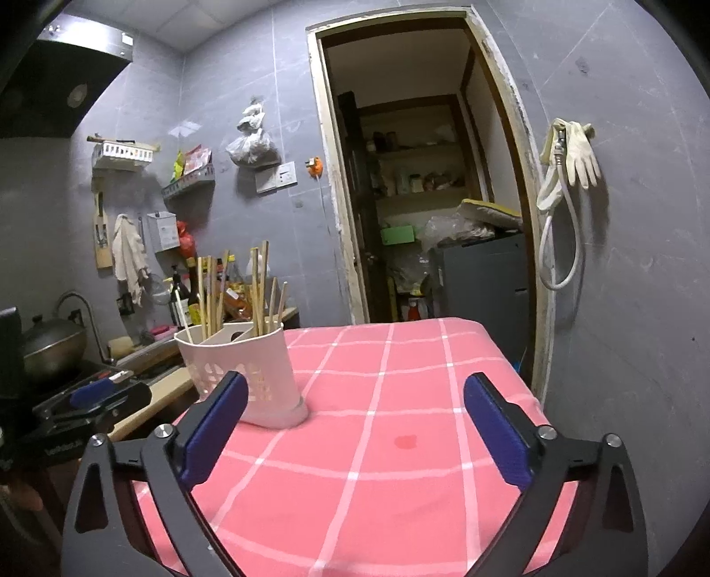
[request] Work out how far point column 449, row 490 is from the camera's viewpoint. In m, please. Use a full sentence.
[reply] Point column 449, row 490 lies at roughly 0.175 metres from the camera.
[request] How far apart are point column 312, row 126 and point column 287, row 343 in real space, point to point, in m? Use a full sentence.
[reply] The real-world distance between point column 312, row 126 and point column 287, row 343 is approximately 0.788 metres.
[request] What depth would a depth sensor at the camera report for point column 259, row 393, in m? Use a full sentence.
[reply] Looking through the camera, point column 259, row 393 is about 0.306 metres away.
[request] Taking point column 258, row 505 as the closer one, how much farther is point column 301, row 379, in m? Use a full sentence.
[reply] With point column 258, row 505 set to zero depth, point column 301, row 379 sits at 0.239 metres.
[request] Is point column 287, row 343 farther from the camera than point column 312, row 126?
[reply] No
